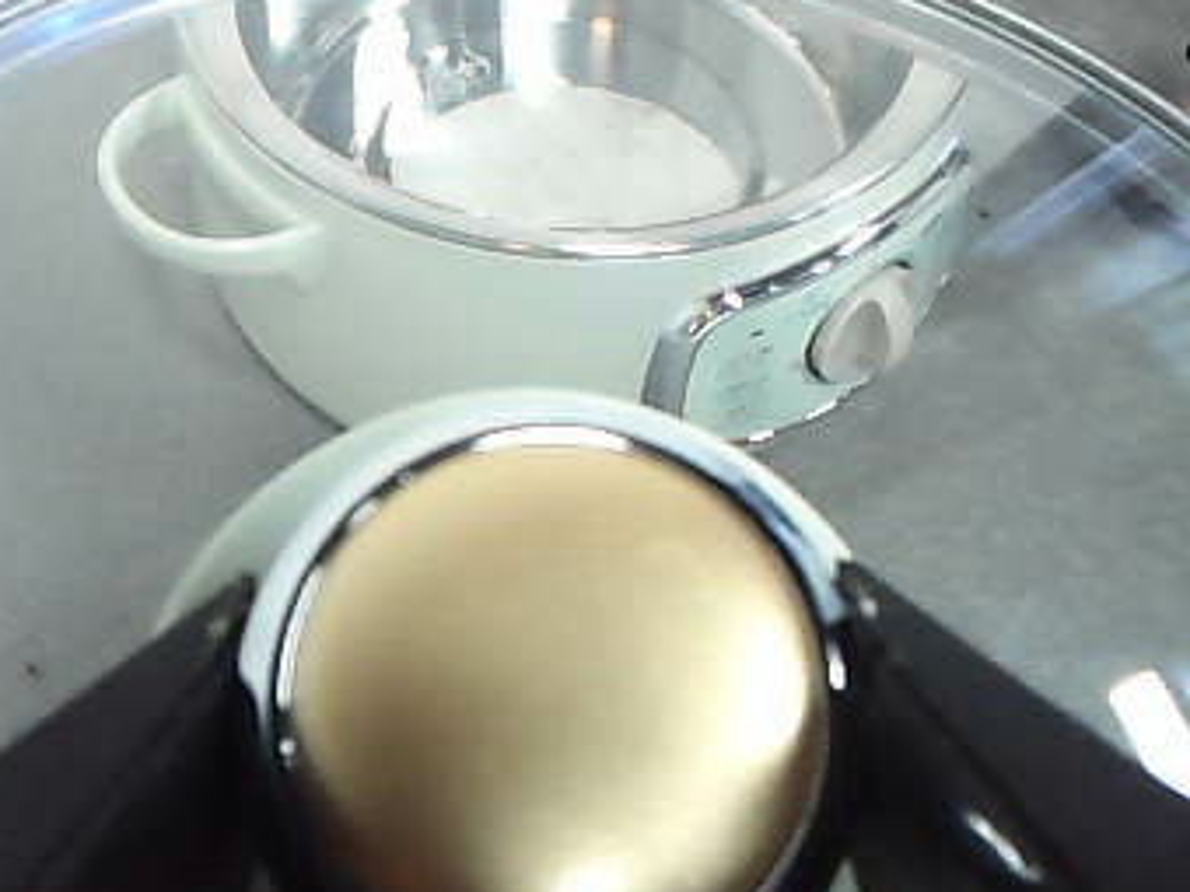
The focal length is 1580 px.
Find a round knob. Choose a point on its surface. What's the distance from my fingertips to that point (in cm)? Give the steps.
Where the fingertips would meet: at (546, 620), depth ≈ 13.3 cm
Round knob: at (558, 690), depth ≈ 10.3 cm
Ahead = object depth − fingertip depth = 10.3 − 13.3 = -3.0 cm
Right of the fingertips ≈ 0.1 cm
Down from the fingertips ≈ -0.1 cm
Straight-line distance = √(ahead² + right² + down²) = √((-3.0)² + 0.1² + (-0.1)²) = 3.0 cm
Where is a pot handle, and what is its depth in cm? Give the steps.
Location: (166, 106)
Edge pixels: (149, 251), (240, 169)
Span in the image = √((240 − 149)² + (251 − 169)²) = 122 px
Physical span ≈ 3.3 cm
Distance = focal length × physical span / span in the image = 1580 × 3.3 / 122 = 42.7 cm
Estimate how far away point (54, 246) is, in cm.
55.6
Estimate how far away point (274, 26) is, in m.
0.457
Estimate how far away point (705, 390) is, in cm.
42.7
